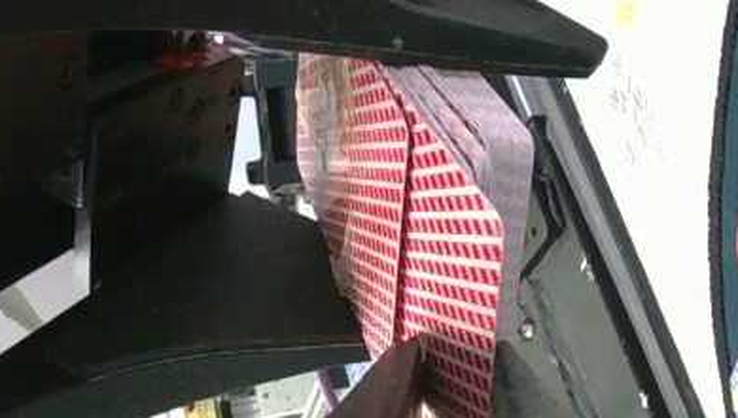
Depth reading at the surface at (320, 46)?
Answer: ~13.5cm
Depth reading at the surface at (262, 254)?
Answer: ~19.4cm
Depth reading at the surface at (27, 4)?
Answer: ~11.1cm
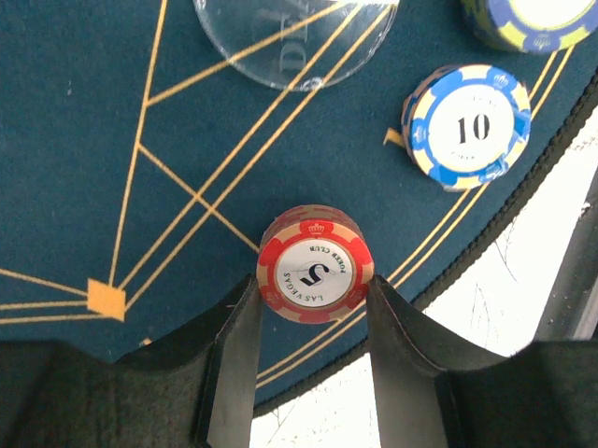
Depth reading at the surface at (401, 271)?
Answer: ~16.9cm
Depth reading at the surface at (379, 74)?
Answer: ~13.8cm
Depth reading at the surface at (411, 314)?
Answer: ~10.0cm
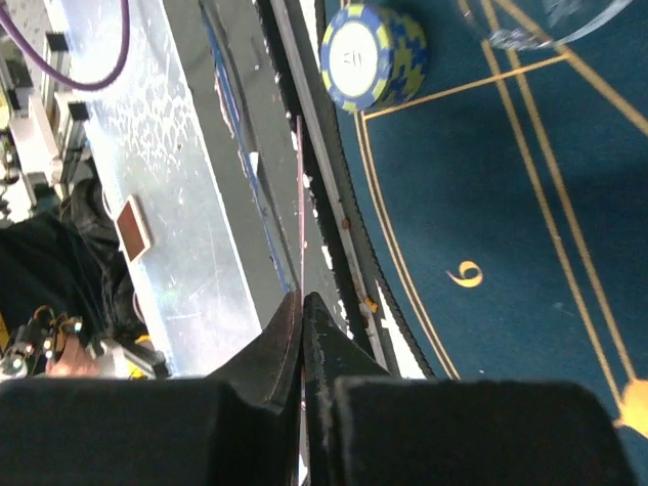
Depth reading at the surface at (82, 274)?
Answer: ~100.5cm
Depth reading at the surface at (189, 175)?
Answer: ~40.8cm
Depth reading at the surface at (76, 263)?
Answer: ~101.0cm
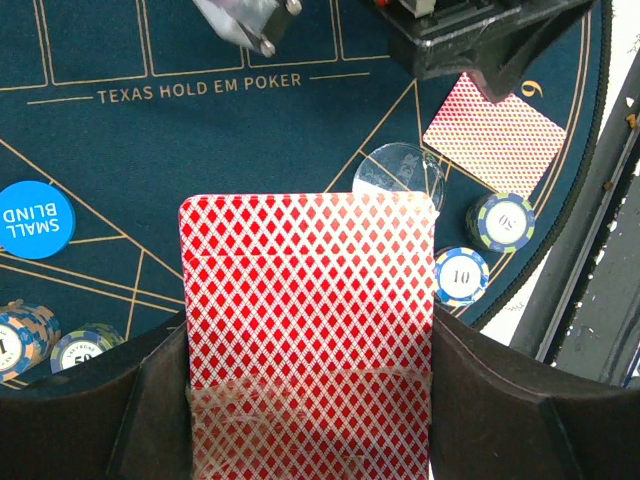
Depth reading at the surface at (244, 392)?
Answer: ~10.8cm
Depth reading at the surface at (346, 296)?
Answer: ~10.9cm
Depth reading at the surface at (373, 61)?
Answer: ~29.3cm
